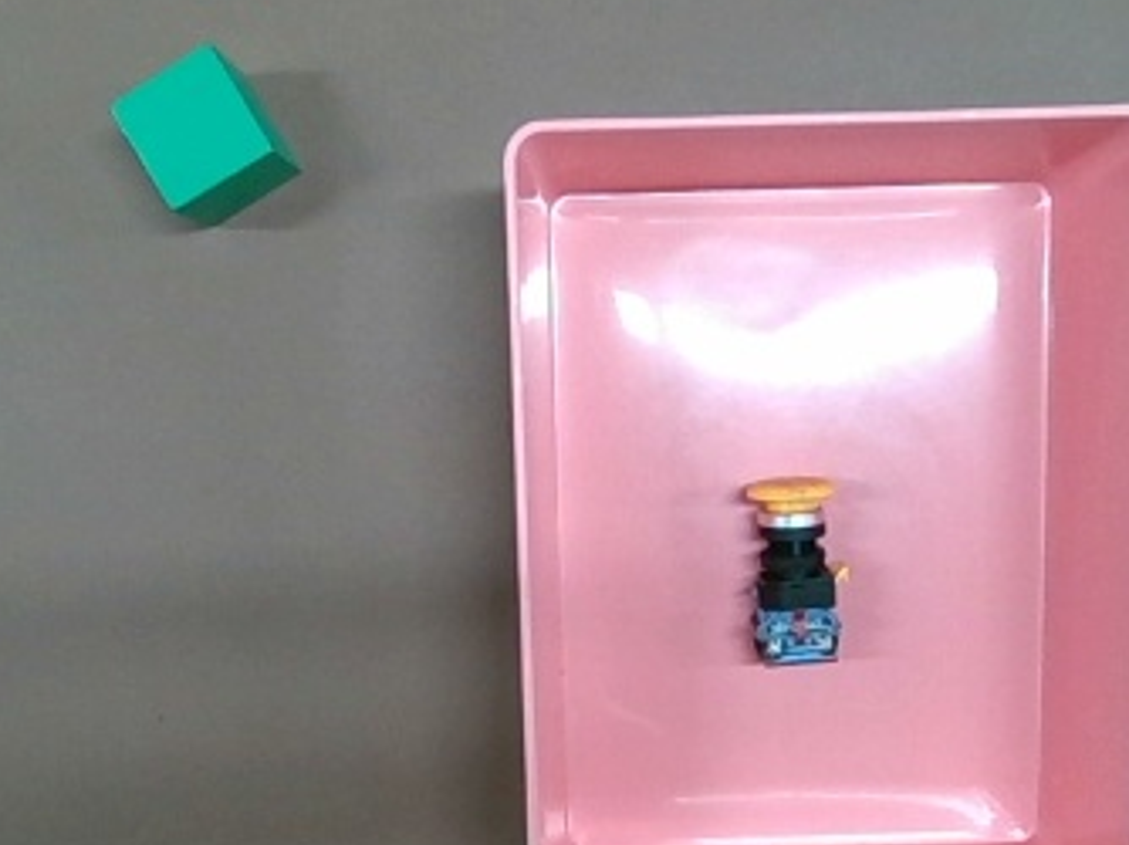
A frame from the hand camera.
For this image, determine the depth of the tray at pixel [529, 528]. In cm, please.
around 51.4cm
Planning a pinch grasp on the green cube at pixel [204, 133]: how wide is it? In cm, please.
around 5.6cm
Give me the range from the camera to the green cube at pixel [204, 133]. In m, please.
around 0.523m
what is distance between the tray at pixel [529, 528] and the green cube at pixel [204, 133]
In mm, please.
around 207mm
